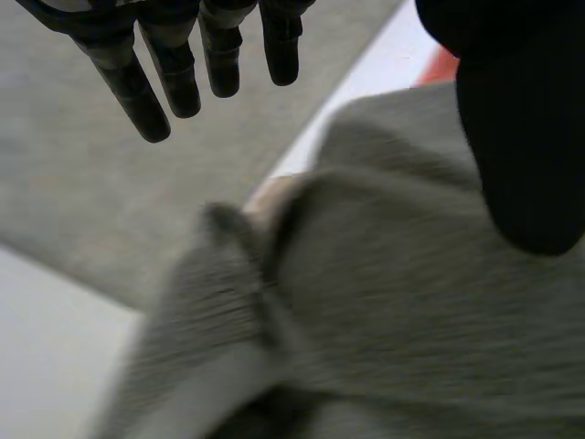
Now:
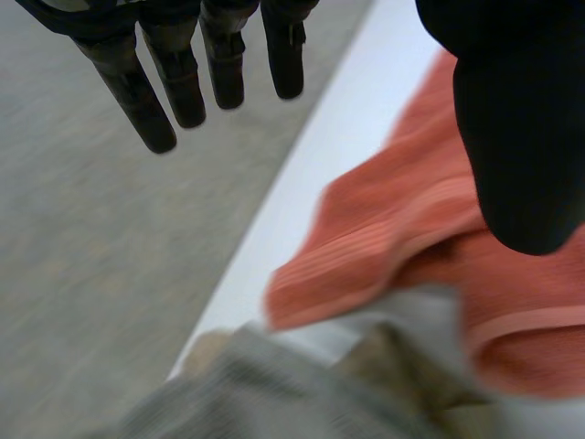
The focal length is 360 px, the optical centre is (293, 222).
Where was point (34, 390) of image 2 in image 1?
[99, 212]
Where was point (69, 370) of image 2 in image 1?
[132, 202]
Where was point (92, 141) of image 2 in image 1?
out of view
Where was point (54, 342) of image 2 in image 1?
[120, 169]
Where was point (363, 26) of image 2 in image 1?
out of view
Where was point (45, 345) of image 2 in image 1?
[112, 170]
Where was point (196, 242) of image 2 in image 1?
[275, 96]
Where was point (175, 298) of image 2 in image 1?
[244, 153]
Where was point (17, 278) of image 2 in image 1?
[90, 91]
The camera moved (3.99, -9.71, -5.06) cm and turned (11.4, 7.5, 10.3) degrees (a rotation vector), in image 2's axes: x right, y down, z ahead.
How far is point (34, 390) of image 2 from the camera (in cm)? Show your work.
Same point in image 1: (99, 212)
Lens distortion: small
Without the rotation = (99, 212) rotated by (-11.4, -7.5, -10.3) degrees = (36, 330)
Shift in y = 330 - 390 = -60 px
Pixels from centre = 330 - 222 = 108 px
Depth = (focal length * move down - pixels from centre * move ahead) / shift = (360 * (-9.71) - 108 * (-5.06)) / (-60) = (-3495.6 - (-546.48)) / (-60) = -2949.12 / (-60) = 49.2 cm
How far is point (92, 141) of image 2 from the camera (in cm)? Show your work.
Same point in image 1: out of view, so can't triangulate
Depth by eye ≈ 50.7 cm
